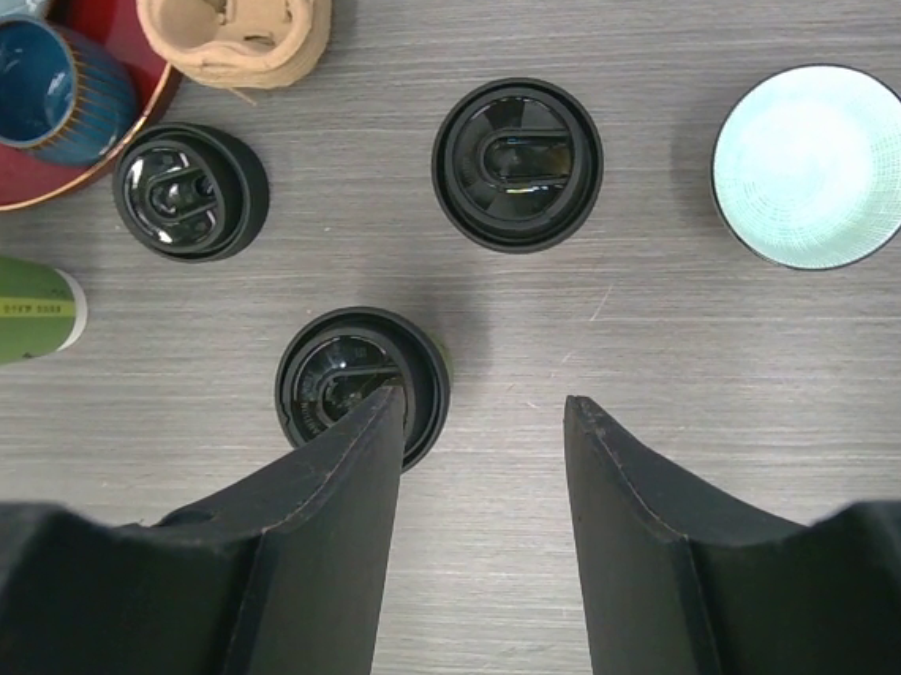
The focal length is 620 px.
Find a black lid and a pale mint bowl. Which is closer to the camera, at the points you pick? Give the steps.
Black lid: pixel (516, 147), depth: about 30.8 cm
Pale mint bowl: pixel (818, 163), depth: about 37.1 cm
Comparison: 30.8 < 37.1
Answer: black lid
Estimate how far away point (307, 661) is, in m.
0.075
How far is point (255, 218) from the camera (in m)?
0.411
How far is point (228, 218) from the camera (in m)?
0.388
